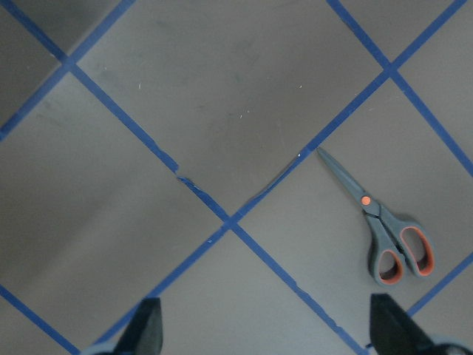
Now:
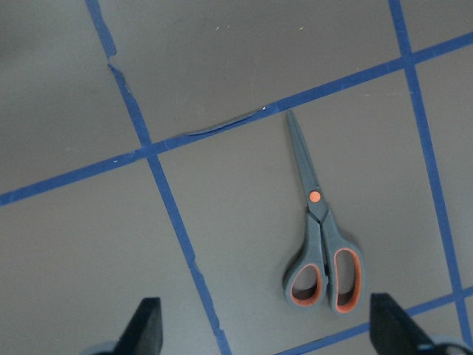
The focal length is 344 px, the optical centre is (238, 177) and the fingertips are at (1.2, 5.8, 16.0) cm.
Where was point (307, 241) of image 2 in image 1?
[375, 235]
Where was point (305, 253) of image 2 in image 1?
[377, 244]
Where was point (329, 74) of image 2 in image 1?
[335, 108]
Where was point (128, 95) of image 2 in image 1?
[199, 191]
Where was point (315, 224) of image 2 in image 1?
[375, 220]
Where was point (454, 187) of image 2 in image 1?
[470, 144]
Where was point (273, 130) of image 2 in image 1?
[313, 167]
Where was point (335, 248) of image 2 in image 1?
[398, 230]
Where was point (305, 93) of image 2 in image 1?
[324, 130]
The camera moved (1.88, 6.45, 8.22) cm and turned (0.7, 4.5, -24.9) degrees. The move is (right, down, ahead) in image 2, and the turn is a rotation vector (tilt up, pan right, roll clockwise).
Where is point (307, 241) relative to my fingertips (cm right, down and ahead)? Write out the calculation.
Match in image 1: (375, 235)
Lens distortion: small
Without the rotation = (375, 235) rotated by (-0.7, -4.5, 24.9) degrees = (309, 283)
Parallax in y = 283 - 241 = 42 px
Pixels from centre = 283 - 177 = 106 px
Depth = (focal length * move down - pixels from centre * move ahead) / parallax = (344 * 6.45 - 106 * 8.22) / 42 = (2218.8 - 871.32) / 42 = 1347.48 / 42 = 32.1 cm
Right of the camera = (x - centre x) * depth / focal length = (307 - 238) * 32.1 / 344 = 6.4 cm
Down from the camera = (y - centre y) * depth / focal length = (241 - 177) * 32.1 / 344 = 6.0 cm
Offset = (right, down, depth) - fingertips = (6.4, 6.0, 32.1) - (1.2, 5.8, 16.0) = (5.2, 0.2, 16.1) cm
Would the fingertips close on that exact spot? no
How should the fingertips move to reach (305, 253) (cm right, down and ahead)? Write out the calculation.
Match in image 1: (377, 244)
Lens distortion: small
Without the rotation = (377, 244) rotated by (-0.7, -4.5, 24.9) degrees = (307, 292)
Parallax in y = 292 - 253 = 39 px
Pixels from centre = 292 - 177 = 115 px
Depth = (focal length * move down - pixels from centre * move ahead) / parallax = (344 * 6.45 - 115 * 8.22) / 39 = (2218.8 - 945.3) / 39 = 1273.5 / 39 = 32.7 cm
Right of the camera = (x - centre x) * depth / focal length = (305 - 238) * 32.7 / 344 = 6.4 cm
Down from the camera = (y - centre y) * depth / focal length = (253 - 177) * 32.7 / 344 = 7.2 cm
Offset = (right, down, depth) - fingertips = (6.4, 7.2, 32.7) - (1.2, 5.8, 16.0) = (5.2, 1.4, 16.7) cm
Would the fingertips close on that exact spot? no
